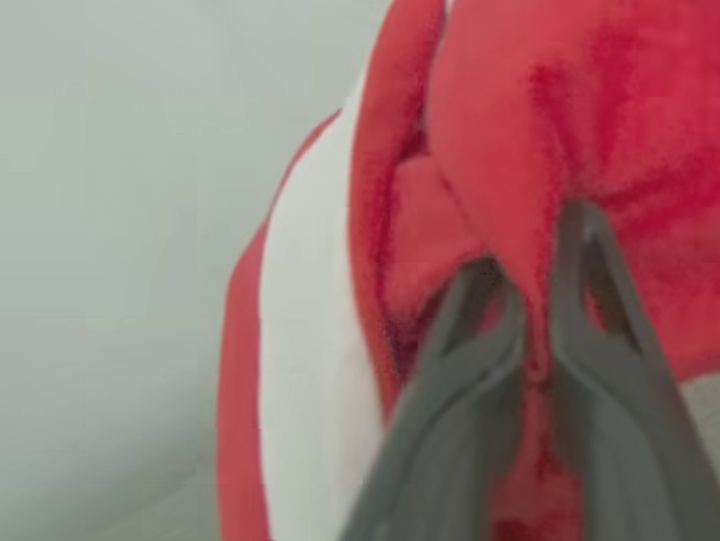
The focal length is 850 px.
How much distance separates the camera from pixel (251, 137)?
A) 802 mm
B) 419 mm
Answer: B)
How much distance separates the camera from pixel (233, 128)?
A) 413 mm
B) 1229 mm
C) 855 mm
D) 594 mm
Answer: A)
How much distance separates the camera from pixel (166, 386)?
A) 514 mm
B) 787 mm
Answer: A)
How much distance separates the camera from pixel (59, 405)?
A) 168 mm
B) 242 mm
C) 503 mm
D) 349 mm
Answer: C)
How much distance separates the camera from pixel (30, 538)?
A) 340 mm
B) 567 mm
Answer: B)
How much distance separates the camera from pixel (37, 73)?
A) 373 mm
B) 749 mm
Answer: A)
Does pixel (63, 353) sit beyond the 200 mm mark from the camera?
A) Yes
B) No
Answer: A)
